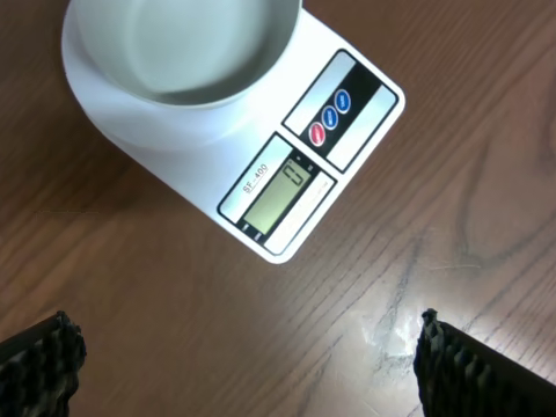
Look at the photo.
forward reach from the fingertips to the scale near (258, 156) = 173 mm
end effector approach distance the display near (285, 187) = 167 mm
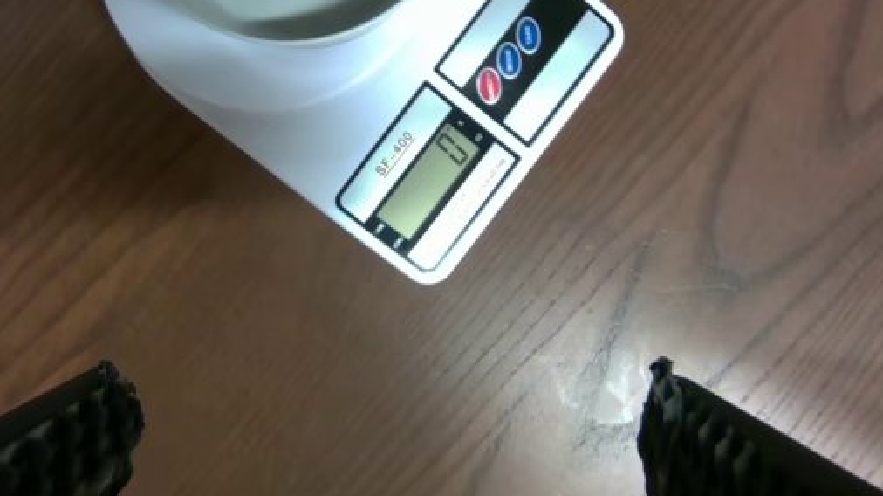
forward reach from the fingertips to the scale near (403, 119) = 171 mm
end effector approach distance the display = 167 mm
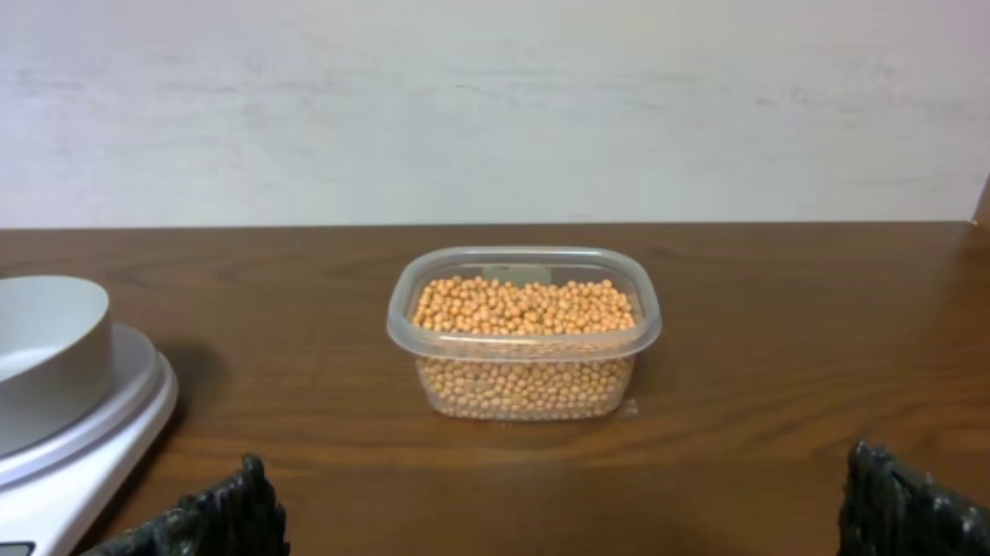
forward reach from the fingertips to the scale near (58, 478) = 144 mm
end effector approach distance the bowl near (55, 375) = 153 mm
